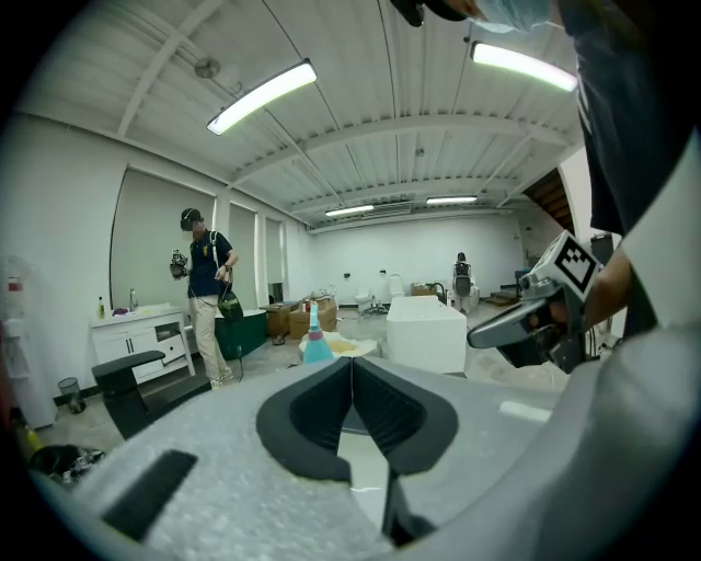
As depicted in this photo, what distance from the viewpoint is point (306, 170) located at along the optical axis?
2609 mm

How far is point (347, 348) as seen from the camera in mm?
1787

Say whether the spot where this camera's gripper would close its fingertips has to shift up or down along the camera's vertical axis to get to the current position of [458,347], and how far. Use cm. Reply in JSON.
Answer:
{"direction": "down", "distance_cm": 60.8}

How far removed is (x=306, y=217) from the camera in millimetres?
4612

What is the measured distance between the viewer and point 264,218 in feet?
10.925

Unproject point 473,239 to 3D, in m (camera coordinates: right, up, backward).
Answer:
(3.593, 1.139, -4.170)

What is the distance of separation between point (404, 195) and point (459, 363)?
3814 millimetres

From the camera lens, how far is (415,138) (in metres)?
1.929

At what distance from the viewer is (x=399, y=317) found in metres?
1.623

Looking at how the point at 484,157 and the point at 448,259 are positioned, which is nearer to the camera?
the point at 484,157

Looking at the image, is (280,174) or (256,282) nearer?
(280,174)

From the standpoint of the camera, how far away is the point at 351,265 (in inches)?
196.98

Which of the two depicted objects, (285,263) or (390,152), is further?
(285,263)

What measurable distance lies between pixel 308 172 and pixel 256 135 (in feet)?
3.866

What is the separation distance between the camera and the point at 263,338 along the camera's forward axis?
8.114 feet

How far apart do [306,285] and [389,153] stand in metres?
3.892

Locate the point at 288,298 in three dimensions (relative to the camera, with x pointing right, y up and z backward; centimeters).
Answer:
(-162.8, -53.2, -409.1)

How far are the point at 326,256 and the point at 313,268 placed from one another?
1.948ft

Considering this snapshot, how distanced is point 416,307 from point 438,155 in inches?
101.69

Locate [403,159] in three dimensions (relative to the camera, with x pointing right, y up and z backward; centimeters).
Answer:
(89.7, 205.7, -243.8)

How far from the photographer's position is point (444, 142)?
194.3 cm

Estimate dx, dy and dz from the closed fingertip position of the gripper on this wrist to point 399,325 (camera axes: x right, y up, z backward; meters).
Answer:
(0.439, -0.399, -1.382)

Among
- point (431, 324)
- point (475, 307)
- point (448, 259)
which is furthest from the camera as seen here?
point (448, 259)

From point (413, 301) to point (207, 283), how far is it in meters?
2.478

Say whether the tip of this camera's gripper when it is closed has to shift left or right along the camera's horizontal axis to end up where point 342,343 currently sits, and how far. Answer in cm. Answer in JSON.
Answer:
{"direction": "left", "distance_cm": 12.4}

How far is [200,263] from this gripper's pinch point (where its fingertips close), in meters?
1.683

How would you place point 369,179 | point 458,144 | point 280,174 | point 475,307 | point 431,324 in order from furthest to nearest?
point 475,307 > point 369,179 > point 280,174 > point 458,144 > point 431,324
